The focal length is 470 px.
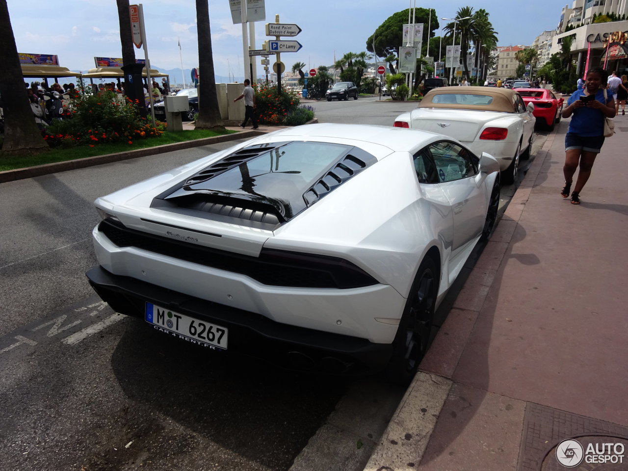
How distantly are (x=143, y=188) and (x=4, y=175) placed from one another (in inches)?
285

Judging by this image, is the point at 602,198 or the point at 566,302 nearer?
the point at 566,302

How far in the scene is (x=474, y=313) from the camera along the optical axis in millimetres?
3486

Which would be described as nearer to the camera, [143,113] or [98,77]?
[143,113]

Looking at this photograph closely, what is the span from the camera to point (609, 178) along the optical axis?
792cm

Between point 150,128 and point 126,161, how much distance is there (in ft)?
9.36

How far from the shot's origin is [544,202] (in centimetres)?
654

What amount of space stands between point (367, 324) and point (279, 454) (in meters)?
0.78

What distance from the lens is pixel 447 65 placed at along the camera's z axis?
159 ft

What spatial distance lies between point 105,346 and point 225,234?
1.53m

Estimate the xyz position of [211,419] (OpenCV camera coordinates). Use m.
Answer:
(-0.55, 0.99, 2.53)

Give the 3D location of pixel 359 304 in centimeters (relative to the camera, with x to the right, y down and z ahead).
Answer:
(21, 32, 218)

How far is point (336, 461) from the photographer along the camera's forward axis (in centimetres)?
226

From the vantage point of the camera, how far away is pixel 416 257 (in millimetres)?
2395

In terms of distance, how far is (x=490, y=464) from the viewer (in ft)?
6.86

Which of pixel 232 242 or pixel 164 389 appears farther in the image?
pixel 164 389

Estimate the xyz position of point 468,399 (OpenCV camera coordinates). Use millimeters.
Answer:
(831, 879, 2523)

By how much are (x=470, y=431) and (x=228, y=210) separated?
1.65m

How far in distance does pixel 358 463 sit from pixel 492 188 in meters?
3.51

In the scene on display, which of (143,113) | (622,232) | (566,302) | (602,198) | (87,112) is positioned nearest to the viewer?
(566,302)

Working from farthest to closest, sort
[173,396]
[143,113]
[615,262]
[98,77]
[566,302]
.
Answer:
[98,77]
[143,113]
[615,262]
[566,302]
[173,396]

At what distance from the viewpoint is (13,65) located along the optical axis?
31.9ft

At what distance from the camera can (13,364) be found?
9.77 feet
